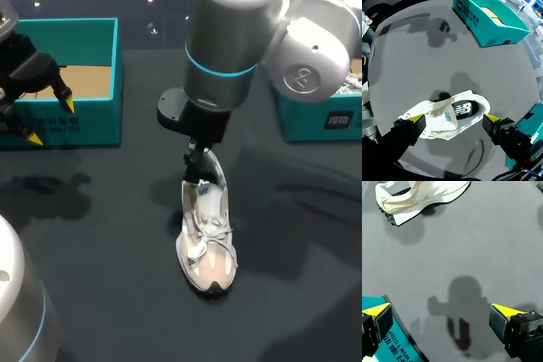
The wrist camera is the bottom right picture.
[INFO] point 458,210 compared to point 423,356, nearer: point 423,356
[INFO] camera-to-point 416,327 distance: 0.285 meters
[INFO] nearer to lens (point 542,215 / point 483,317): point 483,317
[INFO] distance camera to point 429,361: 0.269 meters
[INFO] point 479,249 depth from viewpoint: 0.319 meters
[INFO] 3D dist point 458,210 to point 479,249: 0.122 meters
